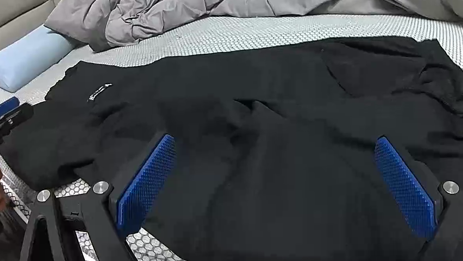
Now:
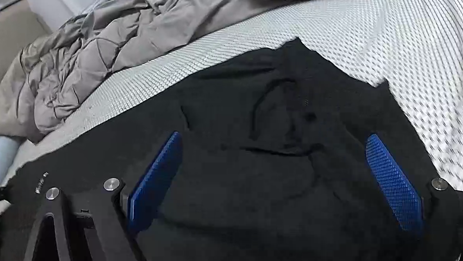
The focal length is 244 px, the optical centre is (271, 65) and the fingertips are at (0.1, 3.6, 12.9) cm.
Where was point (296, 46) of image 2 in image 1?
[435, 45]
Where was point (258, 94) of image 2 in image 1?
[409, 69]
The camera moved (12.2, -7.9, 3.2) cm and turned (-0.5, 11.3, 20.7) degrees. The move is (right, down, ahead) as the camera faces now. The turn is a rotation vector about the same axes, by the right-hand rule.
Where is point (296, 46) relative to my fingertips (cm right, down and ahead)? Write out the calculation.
In image 1: (435, 45)
Lens distortion: too large to triangulate
Depth by eye ~ 32.4 cm
Right of the camera = (x - centre x) * depth / focal length = (296 - 271) * 32.4 / 244 = 3.3 cm
Down from the camera = (y - centre y) * depth / focal length = (46 - 65) * 32.4 / 244 = -2.5 cm
Offset = (right, down, depth) - fingertips = (3.3, -2.5, 32.4) - (0.1, 3.6, 12.9) = (3.2, -6.1, 19.5) cm
Would closing now pinch that exact spot? no
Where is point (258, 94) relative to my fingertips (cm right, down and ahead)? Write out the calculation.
In image 1: (409, 69)
Lens distortion: too large to triangulate
Depth by eye ~ 27.6 cm
Right of the camera = (x - centre x) * depth / focal length = (258 - 271) * 27.6 / 244 = -1.5 cm
Down from the camera = (y - centre y) * depth / focal length = (94 - 65) * 27.6 / 244 = 3.3 cm
Offset = (right, down, depth) - fingertips = (-1.5, 3.3, 27.6) - (0.1, 3.6, 12.9) = (-1.6, -0.3, 14.7) cm
Would closing now pinch that exact spot? no
